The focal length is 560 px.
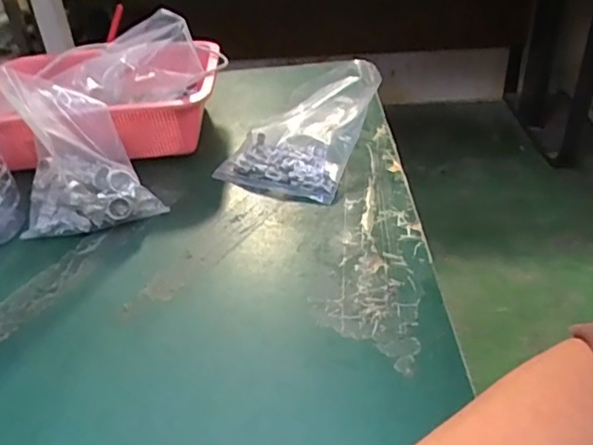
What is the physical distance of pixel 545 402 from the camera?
0.917 ft

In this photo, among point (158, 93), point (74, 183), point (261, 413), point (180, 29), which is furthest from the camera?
point (158, 93)

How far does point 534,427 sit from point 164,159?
497 millimetres

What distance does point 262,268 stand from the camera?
479 mm

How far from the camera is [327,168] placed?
0.588 meters

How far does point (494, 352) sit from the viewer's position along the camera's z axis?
4.220 ft

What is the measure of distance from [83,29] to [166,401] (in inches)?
56.45

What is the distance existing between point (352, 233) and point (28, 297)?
0.944 feet

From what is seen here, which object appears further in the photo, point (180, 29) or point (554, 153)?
point (554, 153)

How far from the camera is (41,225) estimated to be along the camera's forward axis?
54.5cm

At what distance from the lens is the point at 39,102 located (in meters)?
0.532

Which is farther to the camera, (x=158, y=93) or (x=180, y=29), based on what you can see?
(x=158, y=93)

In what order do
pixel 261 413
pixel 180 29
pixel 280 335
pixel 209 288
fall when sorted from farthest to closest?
pixel 180 29 > pixel 209 288 > pixel 280 335 > pixel 261 413

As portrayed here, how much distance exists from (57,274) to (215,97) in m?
0.369

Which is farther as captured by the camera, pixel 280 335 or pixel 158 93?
pixel 158 93

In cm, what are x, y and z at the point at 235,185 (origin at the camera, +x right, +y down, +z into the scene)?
(-6.5, -4.0, 59.5)

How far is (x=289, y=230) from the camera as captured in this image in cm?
52.2

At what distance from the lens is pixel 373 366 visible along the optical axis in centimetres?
38.4

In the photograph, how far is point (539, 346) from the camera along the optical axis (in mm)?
1314

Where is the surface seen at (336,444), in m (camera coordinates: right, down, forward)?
(0.024, 0.133, 0.335)

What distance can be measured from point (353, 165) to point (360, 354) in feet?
0.891

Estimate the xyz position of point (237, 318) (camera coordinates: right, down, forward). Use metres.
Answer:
(-0.045, 0.074, 0.430)

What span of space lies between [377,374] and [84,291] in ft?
0.850
